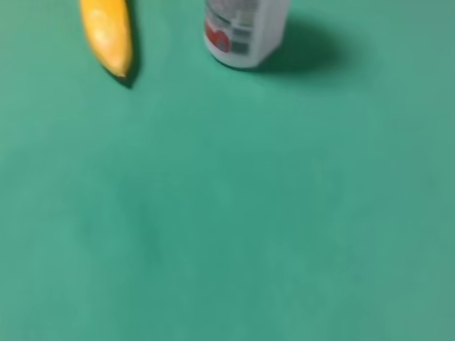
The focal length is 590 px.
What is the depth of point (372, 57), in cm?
44.1
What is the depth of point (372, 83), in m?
0.43
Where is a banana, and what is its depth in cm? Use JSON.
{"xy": [105, 18], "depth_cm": 41.6}
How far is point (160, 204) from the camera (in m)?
0.38
